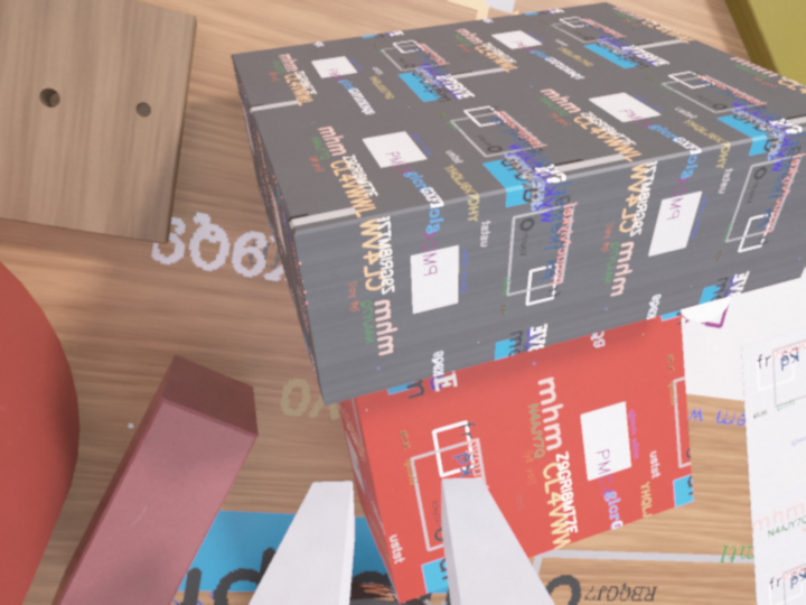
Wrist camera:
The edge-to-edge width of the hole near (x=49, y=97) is 5 mm.
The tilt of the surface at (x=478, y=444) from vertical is 90 degrees.
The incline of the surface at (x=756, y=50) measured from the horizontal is 90 degrees.
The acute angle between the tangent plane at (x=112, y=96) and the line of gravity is 90 degrees.
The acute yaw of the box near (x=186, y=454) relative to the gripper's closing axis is 60 degrees.
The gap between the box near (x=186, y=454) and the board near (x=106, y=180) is 36 mm.
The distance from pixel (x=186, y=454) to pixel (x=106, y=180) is 80 mm.
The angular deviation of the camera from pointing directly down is 19 degrees.
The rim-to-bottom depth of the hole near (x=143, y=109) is 5 mm.
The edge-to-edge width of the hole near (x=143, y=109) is 4 mm.
